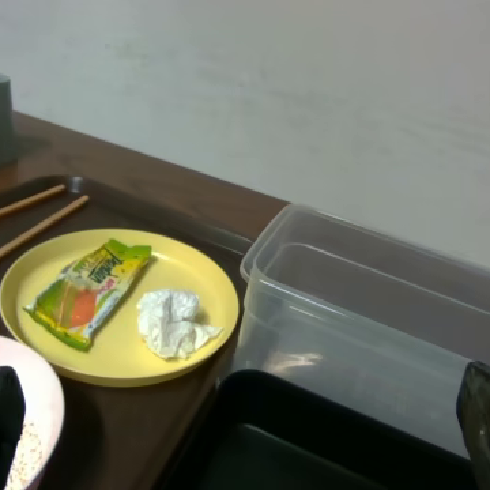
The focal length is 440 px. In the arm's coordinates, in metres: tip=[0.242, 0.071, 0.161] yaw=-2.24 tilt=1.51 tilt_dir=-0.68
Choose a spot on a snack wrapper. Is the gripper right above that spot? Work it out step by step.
Snack wrapper: pixel (76, 301)
Where the gripper would land: below the picture
Offset right in the picture ≈ -0.098 m
Offset up in the picture ≈ 0.214 m
Picture right, in the arm's axes = (cos(yaw), sin(yaw)) = (cos(-2.24), sin(-2.24)) = (-0.620, -0.784)
Picture up, in the arm's axes = (-sin(yaw), cos(yaw)) = (0.784, -0.620)
Move = offset right × picture right + offset up × picture up = -0.098 × (-0.620, -0.784) + 0.214 × (0.784, -0.620) = (0.229, -0.056) m
Target = tip + move = (0.242, 0.071) + (0.229, -0.056) = (0.471, 0.015) m
Length of the move = √(0.229² + (-0.056)²) = 0.236 m
Lined up (within 0.02 m)? 0.236 ≥ 0.02, so no
